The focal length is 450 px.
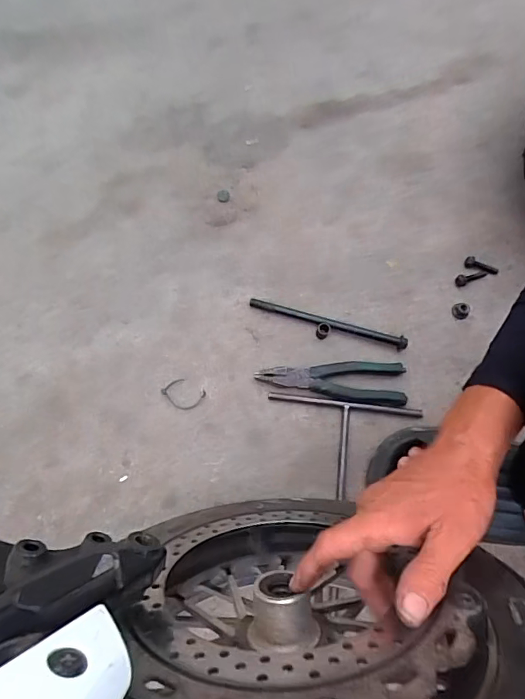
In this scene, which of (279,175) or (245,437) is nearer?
(245,437)

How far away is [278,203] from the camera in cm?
65.8

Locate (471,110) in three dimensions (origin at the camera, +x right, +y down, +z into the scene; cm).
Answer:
(34.4, -39.2, 74.1)

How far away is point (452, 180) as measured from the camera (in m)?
0.690

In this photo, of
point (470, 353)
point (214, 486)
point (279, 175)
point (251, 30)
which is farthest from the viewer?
point (251, 30)

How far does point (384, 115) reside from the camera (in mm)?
715

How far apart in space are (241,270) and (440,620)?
1.537 ft

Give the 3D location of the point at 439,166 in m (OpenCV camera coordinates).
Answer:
(0.275, -0.284, 0.701)

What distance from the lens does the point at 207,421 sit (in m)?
0.561

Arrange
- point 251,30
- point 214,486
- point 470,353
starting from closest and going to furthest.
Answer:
point 214,486 → point 470,353 → point 251,30

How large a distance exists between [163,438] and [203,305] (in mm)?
182

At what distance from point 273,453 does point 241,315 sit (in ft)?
0.607

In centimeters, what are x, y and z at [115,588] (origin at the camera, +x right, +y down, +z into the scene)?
(-8.2, 13.3, 25.1)

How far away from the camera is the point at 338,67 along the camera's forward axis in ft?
2.413

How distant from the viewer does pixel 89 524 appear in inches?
20.82

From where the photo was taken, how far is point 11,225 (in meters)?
0.607

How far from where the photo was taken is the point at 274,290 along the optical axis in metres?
0.615

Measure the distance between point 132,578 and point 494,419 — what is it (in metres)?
0.259

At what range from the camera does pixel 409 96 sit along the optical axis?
73.6 centimetres

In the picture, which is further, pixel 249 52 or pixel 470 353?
pixel 249 52

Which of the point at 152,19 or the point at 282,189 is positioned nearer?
the point at 282,189

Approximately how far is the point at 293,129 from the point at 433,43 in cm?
31.1

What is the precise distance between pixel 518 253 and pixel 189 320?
478mm
